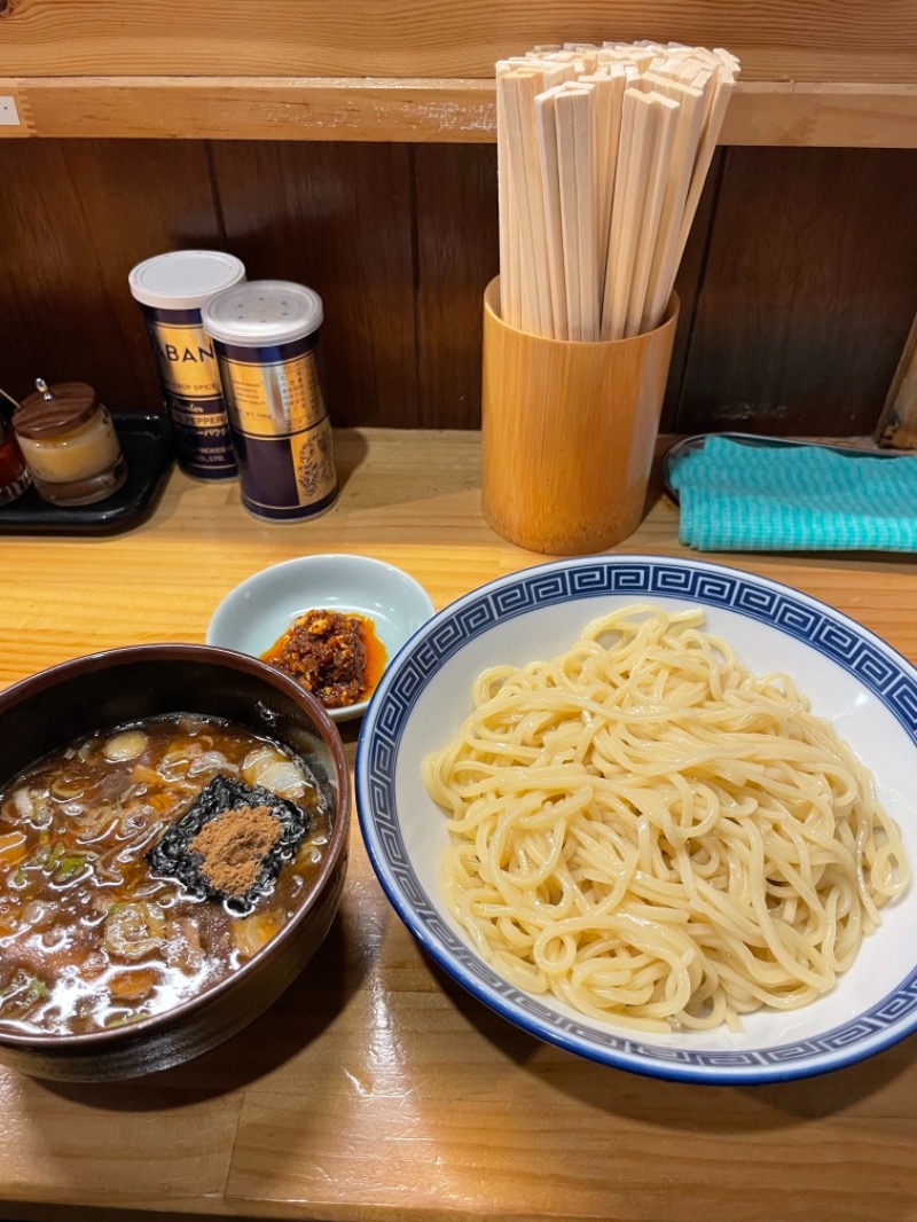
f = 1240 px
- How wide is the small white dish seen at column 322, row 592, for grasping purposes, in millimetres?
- 95 mm
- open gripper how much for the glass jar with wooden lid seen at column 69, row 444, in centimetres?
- 4.3 cm
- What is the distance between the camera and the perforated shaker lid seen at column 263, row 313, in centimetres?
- 54.3 cm
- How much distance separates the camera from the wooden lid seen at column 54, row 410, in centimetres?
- 55.7 cm
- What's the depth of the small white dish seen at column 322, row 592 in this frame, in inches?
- 21.9 in
